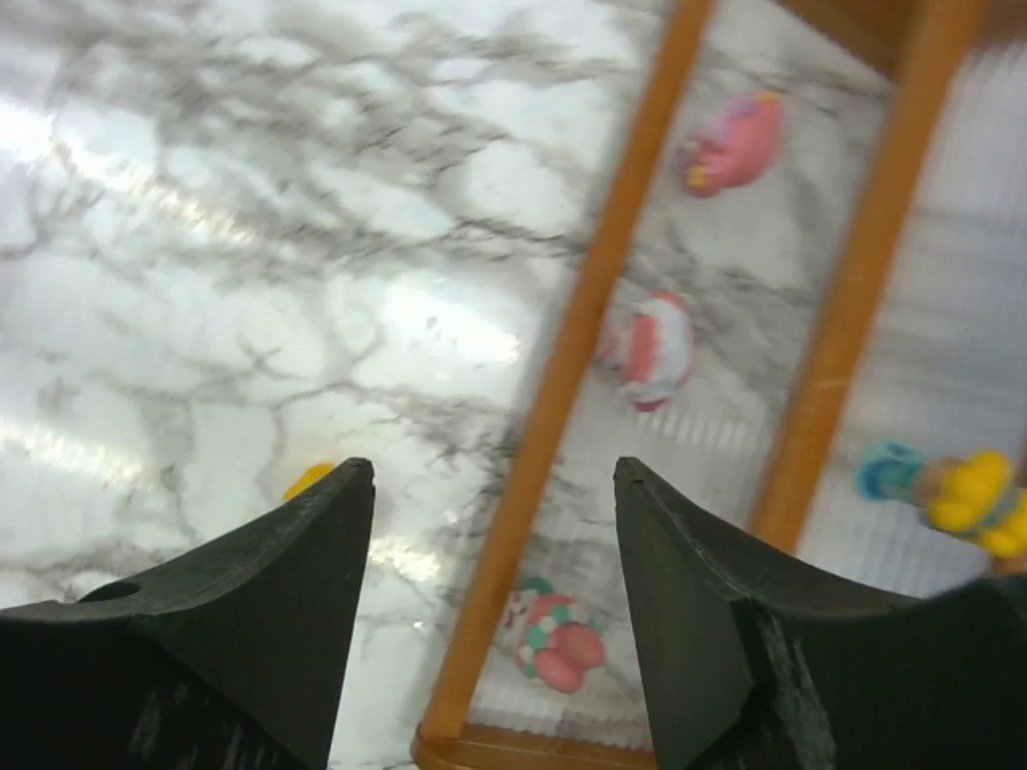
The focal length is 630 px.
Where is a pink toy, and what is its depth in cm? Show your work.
Pixel: (729, 153)
Edges: (686, 188), (781, 108)
Size in pixels = √((781 - 686)² + (188 - 108)²) = 124 px
Real size ≈ 5.8 cm
Depth = focal length · real size / size in pixels = 630 · 5.8 / 124 = 29.5 cm
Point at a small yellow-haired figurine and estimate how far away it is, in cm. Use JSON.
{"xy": [971, 501], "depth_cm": 19.4}
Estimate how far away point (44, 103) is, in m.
0.27
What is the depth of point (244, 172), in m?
0.30
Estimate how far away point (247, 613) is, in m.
0.08
